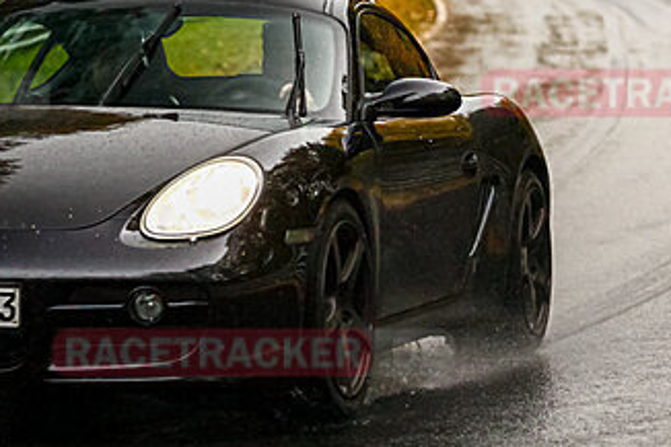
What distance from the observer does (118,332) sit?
12373 mm

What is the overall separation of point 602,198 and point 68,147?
14180mm

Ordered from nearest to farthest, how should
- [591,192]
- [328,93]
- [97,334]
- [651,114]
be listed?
1. [97,334]
2. [328,93]
3. [591,192]
4. [651,114]

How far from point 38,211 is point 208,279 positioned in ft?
1.91

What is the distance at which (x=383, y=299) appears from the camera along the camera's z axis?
14505 mm

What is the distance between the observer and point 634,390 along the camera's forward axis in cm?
1503

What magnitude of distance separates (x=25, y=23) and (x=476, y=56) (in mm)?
39391

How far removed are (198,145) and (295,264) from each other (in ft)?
2.02

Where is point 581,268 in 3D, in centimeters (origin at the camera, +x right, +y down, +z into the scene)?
(126, 23, 2129)

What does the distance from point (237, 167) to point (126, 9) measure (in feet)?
8.19

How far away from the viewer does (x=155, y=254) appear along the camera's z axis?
41.0 ft

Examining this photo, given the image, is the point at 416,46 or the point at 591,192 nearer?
the point at 416,46

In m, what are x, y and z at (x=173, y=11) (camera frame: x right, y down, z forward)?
(-0.59, -0.78, 15.23)

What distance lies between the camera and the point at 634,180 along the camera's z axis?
2953 cm

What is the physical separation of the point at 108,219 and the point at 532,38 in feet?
164

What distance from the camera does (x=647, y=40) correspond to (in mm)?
63215

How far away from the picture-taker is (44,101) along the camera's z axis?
14.9m

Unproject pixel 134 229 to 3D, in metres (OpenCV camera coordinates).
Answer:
(-0.61, 0.02, 12.60)

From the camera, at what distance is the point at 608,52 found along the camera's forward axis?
190ft

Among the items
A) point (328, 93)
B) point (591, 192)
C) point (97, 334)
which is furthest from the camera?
point (591, 192)

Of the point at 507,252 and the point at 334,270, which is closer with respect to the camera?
the point at 334,270

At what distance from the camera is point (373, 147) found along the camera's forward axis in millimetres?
14565
